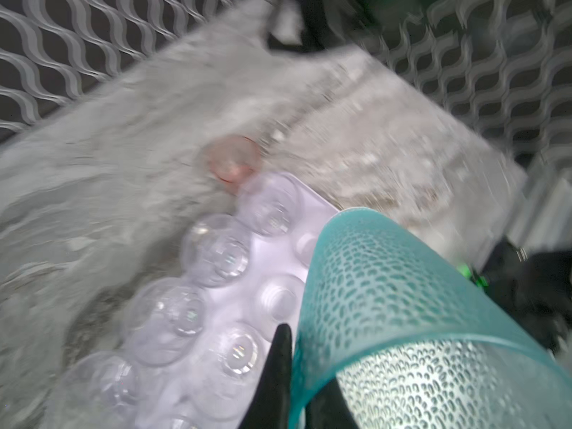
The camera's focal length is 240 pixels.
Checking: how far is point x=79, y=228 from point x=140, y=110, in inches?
Around 8.6in.
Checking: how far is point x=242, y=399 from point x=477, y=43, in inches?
Around 25.3in.
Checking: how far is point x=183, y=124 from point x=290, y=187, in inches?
Around 9.0in.
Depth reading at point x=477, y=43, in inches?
Around 15.1in.
